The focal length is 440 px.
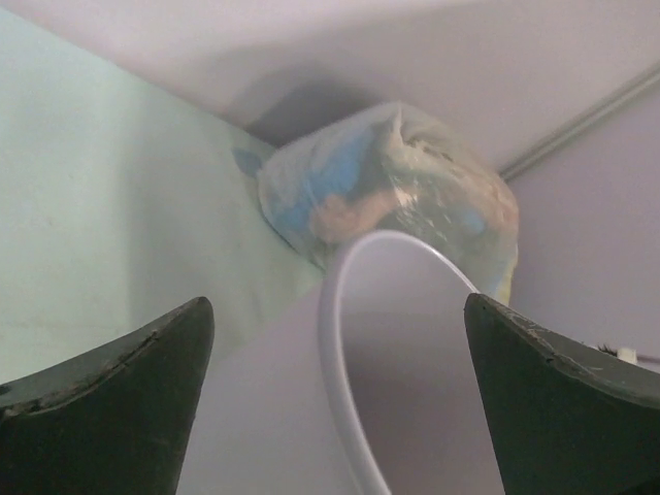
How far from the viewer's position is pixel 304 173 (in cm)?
60.5

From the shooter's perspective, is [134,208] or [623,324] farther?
[623,324]

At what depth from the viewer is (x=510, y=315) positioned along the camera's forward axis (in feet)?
0.38

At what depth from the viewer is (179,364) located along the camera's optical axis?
4.67 inches

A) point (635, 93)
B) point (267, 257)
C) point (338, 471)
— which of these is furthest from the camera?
point (635, 93)

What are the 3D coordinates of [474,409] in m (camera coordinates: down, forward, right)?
(0.139, 0.375, 0.124)

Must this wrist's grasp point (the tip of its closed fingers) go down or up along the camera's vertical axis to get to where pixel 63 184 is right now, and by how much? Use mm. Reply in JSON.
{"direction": "up", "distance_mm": 85}

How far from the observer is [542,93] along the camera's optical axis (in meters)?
0.86

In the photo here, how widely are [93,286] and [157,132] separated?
255mm

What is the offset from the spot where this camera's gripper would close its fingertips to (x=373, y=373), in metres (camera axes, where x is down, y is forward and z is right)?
(0.099, 0.261, 0.039)

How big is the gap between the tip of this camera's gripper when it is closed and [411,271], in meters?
0.23

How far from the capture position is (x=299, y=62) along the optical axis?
68.6 cm

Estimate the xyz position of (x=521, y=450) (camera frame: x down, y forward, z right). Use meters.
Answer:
(0.047, 0.101, 0.045)

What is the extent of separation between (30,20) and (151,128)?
0.596 ft

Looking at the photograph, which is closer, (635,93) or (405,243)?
(405,243)

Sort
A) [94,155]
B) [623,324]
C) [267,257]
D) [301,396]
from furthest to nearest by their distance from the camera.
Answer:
[623,324]
[267,257]
[94,155]
[301,396]

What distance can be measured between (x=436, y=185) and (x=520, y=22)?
0.36 m

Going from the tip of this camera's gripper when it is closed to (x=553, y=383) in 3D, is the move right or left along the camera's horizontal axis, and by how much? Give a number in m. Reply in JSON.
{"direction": "right", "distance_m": 0.042}

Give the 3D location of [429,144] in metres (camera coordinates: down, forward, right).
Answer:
(-0.134, 0.576, 0.130)

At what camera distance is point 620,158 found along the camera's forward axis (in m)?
0.87

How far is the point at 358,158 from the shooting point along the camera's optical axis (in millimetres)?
551

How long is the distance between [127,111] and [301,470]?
523 millimetres

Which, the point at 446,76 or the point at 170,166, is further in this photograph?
the point at 446,76

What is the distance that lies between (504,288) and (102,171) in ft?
2.15

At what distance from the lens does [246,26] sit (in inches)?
24.40

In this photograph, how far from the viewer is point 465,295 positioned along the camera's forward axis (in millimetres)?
375

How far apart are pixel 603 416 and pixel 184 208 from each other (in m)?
0.56
